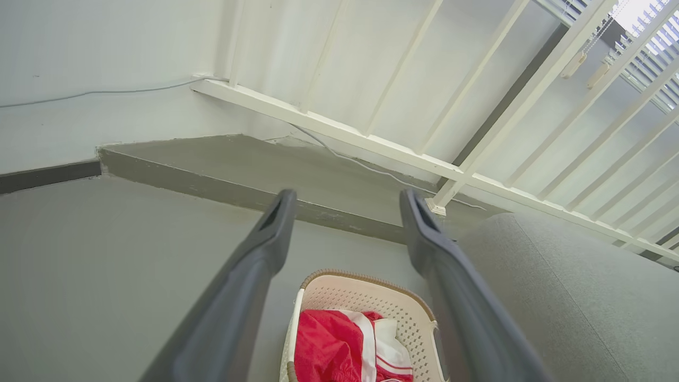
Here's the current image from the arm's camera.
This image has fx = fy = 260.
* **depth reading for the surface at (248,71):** 27 in
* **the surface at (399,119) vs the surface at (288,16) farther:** The surface at (399,119)
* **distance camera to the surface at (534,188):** 41 in
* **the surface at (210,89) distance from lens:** 25 in
